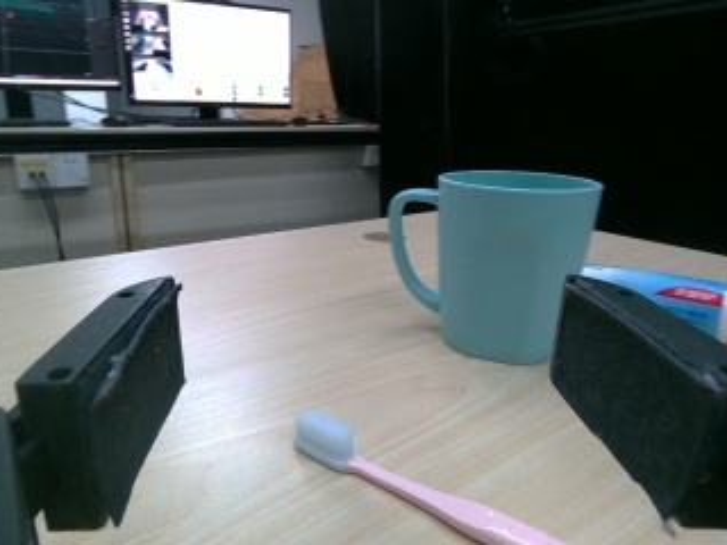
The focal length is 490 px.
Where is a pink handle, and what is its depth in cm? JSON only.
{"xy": [469, 514], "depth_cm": 17.0}
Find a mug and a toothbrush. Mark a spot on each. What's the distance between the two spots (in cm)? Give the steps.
Mug: pixel (516, 216), depth ≈ 24.7 cm
Toothbrush: pixel (326, 434), depth ≈ 19.7 cm
Offset in the image plane ≈ 13.4 cm
Depth offset = 24.7 - 19.7 = 5.0 cm
Distance = √(offset in the image plane² + depth offset²) = √(13.4² + 5.0²) = 14.3 cm
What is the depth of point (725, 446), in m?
0.06
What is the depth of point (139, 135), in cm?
113.8
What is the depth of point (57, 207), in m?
1.31
